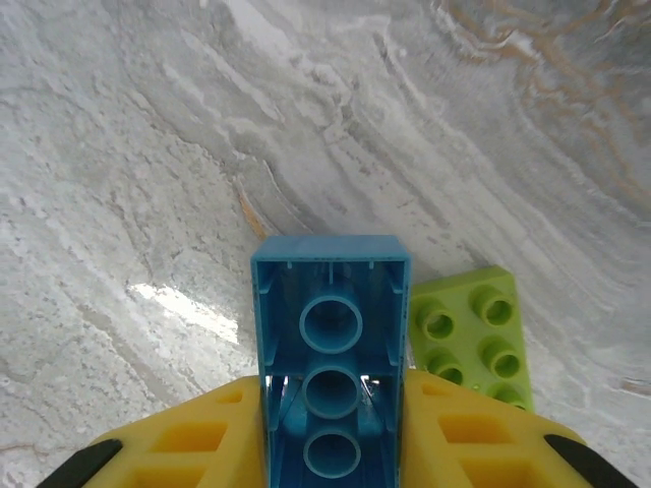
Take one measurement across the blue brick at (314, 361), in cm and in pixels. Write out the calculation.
True size ~ 2.9 cm
Edges: (259, 361), (402, 361)
Apparent size = 402 - 259 = 143 px
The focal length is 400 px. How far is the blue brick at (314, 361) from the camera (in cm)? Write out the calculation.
Distance = focal length * true size / apparent size = 400 * 2.9 / 143 = 8.1 cm
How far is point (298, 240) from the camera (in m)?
0.093
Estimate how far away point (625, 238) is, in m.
0.115
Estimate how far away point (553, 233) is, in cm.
11.5
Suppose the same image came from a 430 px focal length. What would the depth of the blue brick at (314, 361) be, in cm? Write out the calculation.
Distance = focal length * true size / apparent size = 430 * 2.9 / 143 = 8.7 cm
